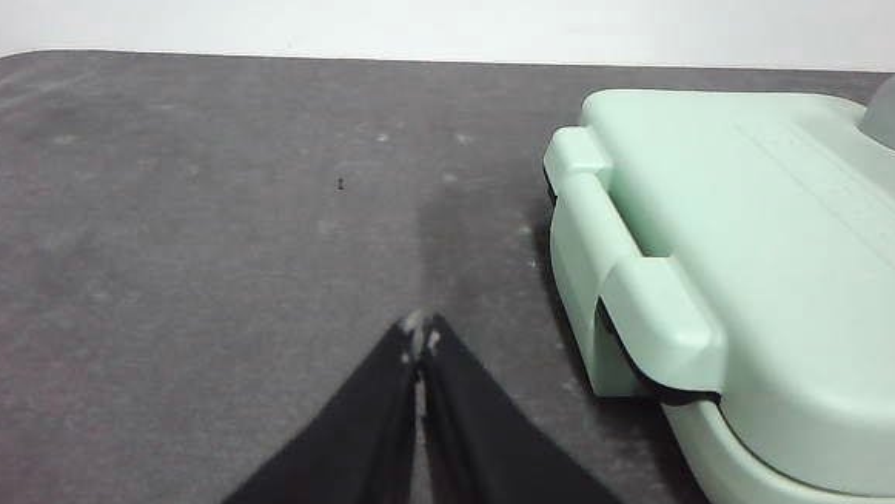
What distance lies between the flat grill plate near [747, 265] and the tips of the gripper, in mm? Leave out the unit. 168
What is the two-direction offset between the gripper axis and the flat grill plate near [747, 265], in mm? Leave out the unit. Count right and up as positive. [114, -46]
